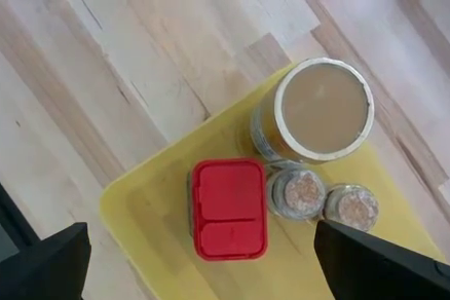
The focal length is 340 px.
the red box width across ... 0.05 metres
depth at the yellow tray ... 0.30 metres
the red box depth from viewpoint ... 0.22 metres
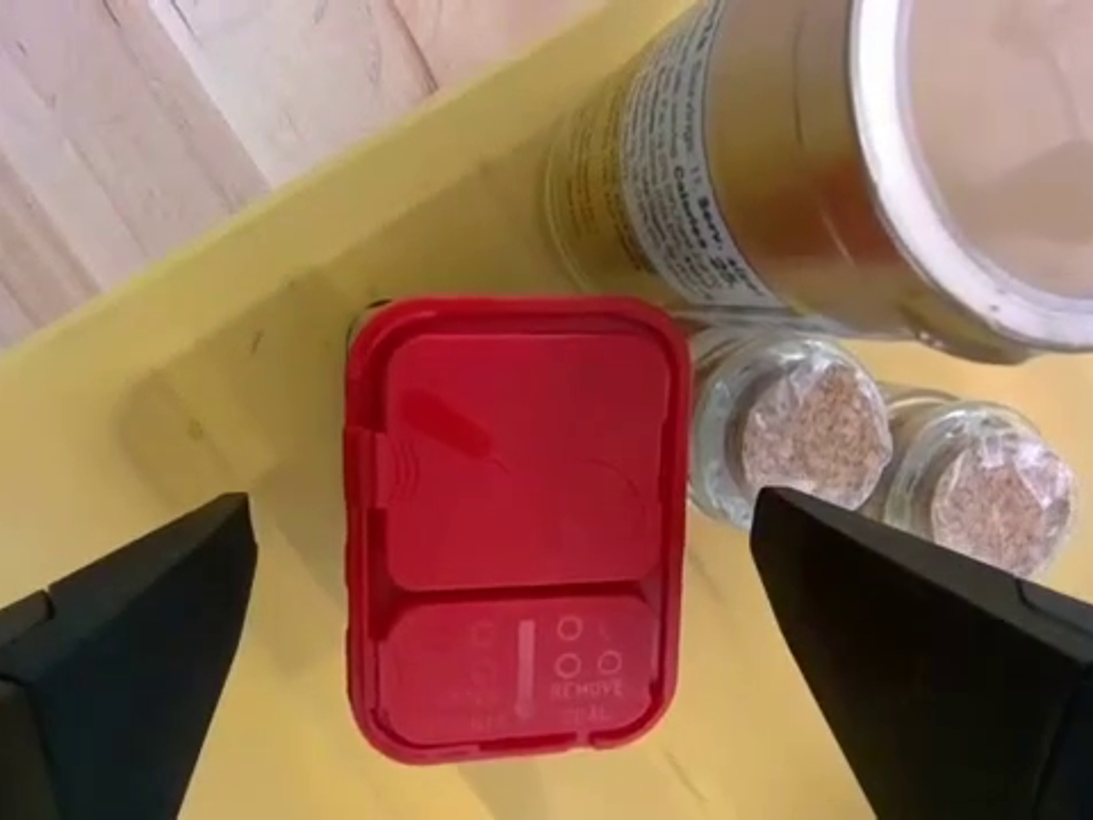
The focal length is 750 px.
the red lid width across ... 0.05 metres
depth at the red lid ... 0.10 metres
the gold can depth from viewpoint ... 0.07 metres
